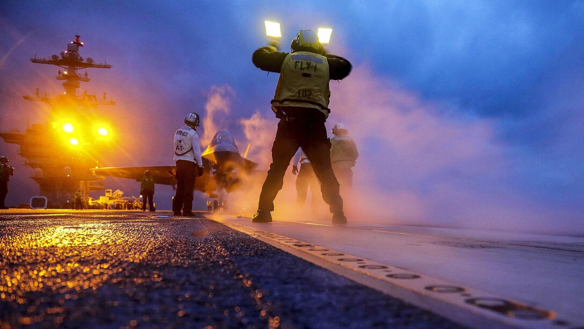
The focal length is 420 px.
Report the depth value at the dark trousers near (x=313, y=147). Measure in metres. A rough figure will do. Answer in a sentence. -> It's roughly 3.5 m from the lens.
How far away does the point at (x=306, y=120) sit from the point where this was shot, in metres? A rough figure will do. Tell me briefly. -> Maybe 3.4 m.
Could you tell me how far apart the point at (x=299, y=97) and the dark trousers near (x=313, y=147) really are, in metres? A rough figure will do. Tell me briefly. -> Looks like 0.4 m.
I need to know if the point at (x=306, y=43) is closer than 8 m to the camera. -> Yep.
Find the distance between the point at (x=319, y=135) and the camera. Measure in metres. A rough figure will do. Answer in a sentence. -> I'd say 3.5 m.
